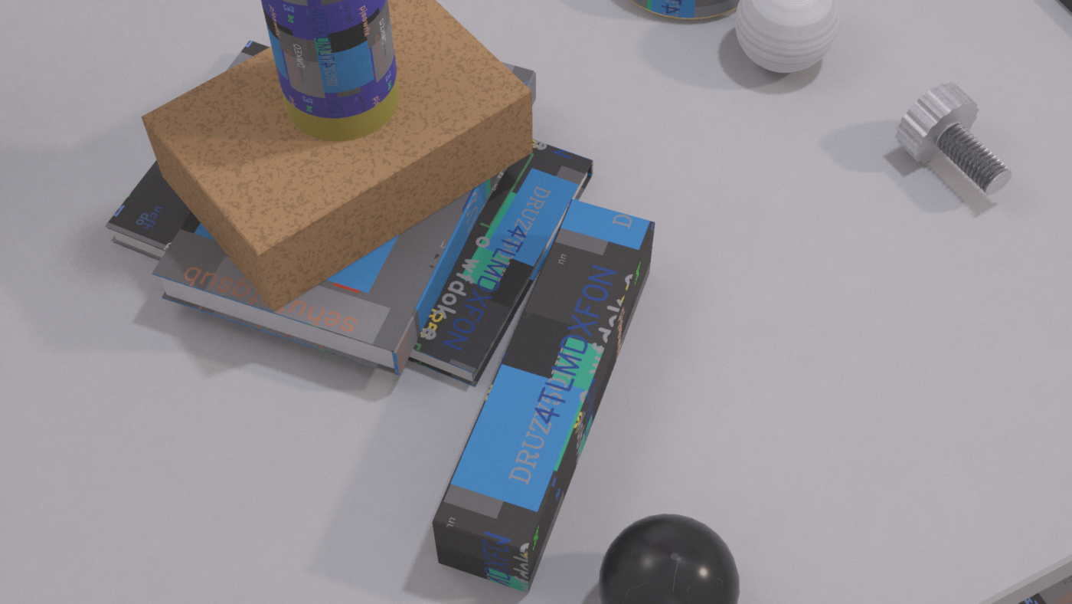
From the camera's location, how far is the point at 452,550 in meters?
0.558

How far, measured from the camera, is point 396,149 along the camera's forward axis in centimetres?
59.9

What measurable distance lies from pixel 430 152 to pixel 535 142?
0.096 m

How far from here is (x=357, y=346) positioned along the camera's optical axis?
0.607 m

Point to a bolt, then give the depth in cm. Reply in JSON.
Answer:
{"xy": [950, 136], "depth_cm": 66.7}

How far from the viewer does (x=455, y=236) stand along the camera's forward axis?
63.0cm

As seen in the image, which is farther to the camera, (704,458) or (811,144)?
(811,144)

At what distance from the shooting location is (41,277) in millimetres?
655

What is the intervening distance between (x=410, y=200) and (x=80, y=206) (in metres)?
0.177

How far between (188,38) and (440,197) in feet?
0.661

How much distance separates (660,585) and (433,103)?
0.766ft

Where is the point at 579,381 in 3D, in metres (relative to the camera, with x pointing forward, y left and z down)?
(0.575, -0.018, 0.033)

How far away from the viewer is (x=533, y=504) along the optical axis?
544 millimetres

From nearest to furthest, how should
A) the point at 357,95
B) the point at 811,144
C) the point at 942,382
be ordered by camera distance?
the point at 357,95, the point at 942,382, the point at 811,144

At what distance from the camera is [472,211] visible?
2.120ft

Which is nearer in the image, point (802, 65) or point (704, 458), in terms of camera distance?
point (704, 458)

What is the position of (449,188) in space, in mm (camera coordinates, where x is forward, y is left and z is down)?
(627, 39, -51)

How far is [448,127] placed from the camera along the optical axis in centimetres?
60.5
